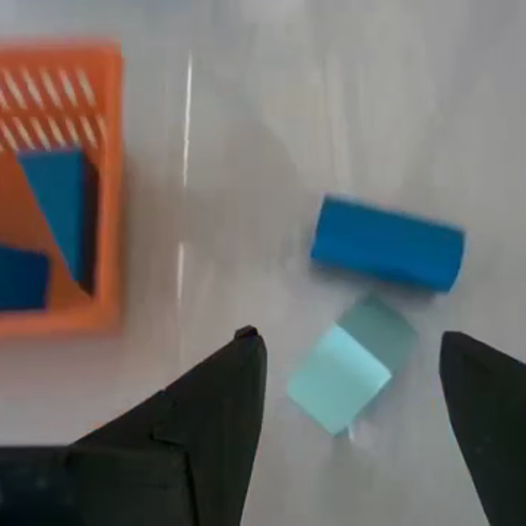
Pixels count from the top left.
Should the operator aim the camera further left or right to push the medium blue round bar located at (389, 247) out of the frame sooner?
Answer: left
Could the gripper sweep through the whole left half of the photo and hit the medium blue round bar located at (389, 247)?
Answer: no
